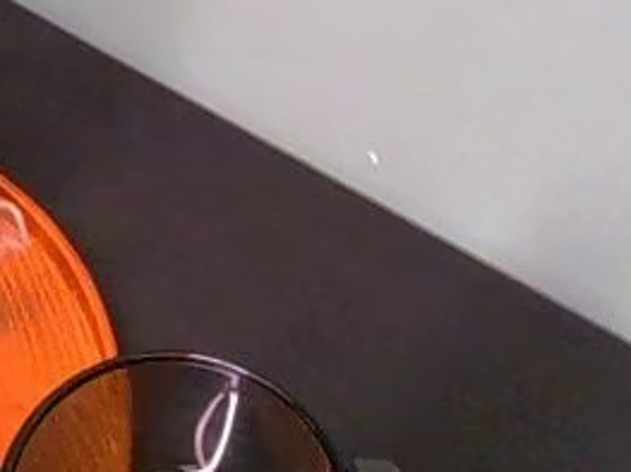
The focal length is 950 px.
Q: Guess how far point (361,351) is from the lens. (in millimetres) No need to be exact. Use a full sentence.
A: Point (361,351) sits 369 mm from the camera.
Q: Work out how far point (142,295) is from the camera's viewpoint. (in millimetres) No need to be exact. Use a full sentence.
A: The depth of point (142,295) is 369 mm.
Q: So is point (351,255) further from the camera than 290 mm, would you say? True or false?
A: True
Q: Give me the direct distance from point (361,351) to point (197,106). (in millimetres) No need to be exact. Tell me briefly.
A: Straight-line distance, point (361,351) to point (197,106): 165 mm.
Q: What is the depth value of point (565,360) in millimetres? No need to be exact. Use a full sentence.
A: Point (565,360) sits 385 mm from the camera.
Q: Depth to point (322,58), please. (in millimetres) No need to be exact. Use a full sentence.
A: The depth at point (322,58) is 415 mm.
